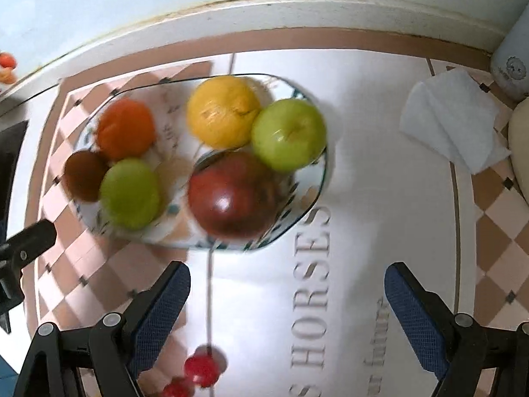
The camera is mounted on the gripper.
For a two-finger grasp, how wide is the red apple seen at (235, 194), in centimeters? Leave out the unit.
5.7

As seen in the photo, which lies farther from the camera: the red apple seen at (235, 194) or the folded white tissue seen at (451, 125)?
folded white tissue

What depth would a depth sensor at the camera report for the lemon seen at (223, 112), in centimeters? Leave out the unit.
18.2

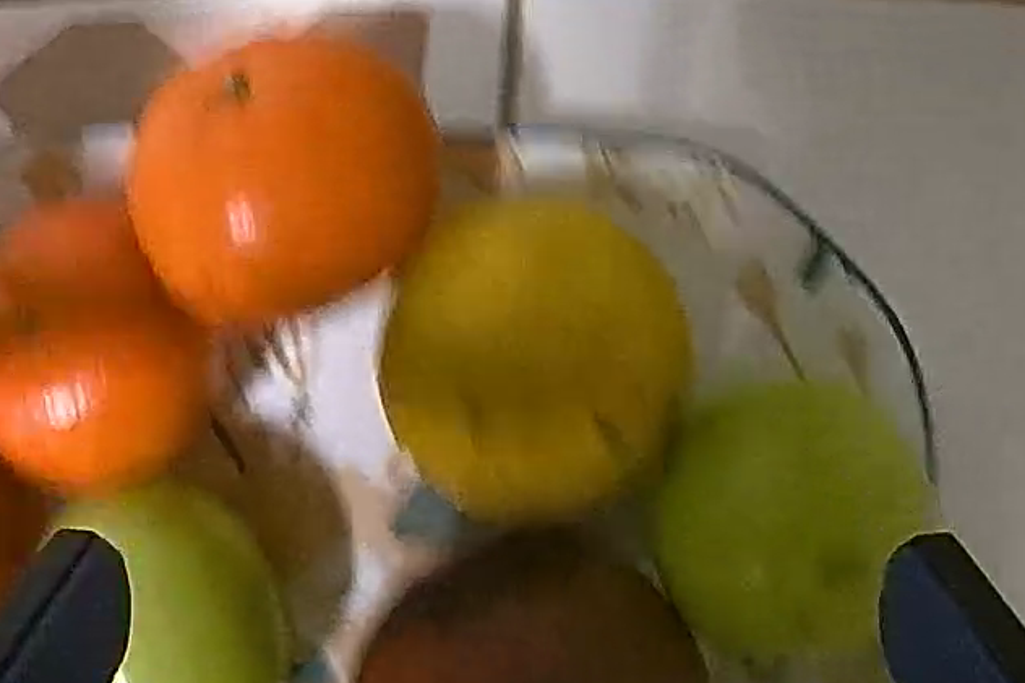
For a two-finger grasp, how wide is the yellow fruit seen at (534, 357), in centimeters? Leave out the unit.
5.9

What depth would a depth sensor at the camera report for the yellow fruit seen at (534, 357), in centimeters? Leave out the unit.
17.4

